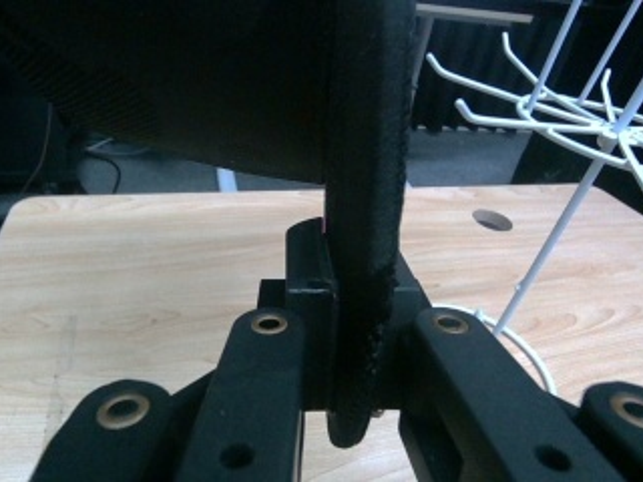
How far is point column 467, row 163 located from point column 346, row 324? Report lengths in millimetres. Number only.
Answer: 2250
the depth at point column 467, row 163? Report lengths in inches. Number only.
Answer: 85.8
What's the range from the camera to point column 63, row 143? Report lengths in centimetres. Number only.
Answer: 130.2
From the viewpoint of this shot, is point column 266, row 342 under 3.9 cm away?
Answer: No.
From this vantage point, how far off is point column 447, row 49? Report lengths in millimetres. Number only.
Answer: 2126
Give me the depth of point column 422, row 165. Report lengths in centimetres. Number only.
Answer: 208.1
